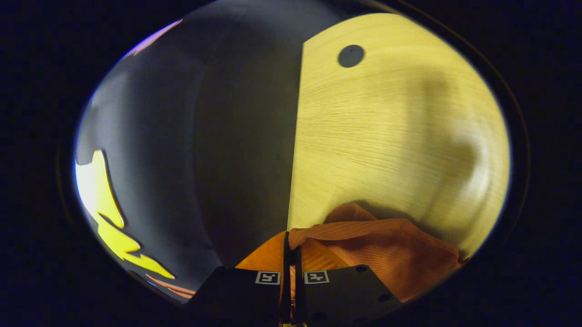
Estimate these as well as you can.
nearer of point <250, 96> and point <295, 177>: point <250, 96>
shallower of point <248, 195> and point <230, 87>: point <230, 87>
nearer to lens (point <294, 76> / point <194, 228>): point <194, 228>
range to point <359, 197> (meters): 0.182
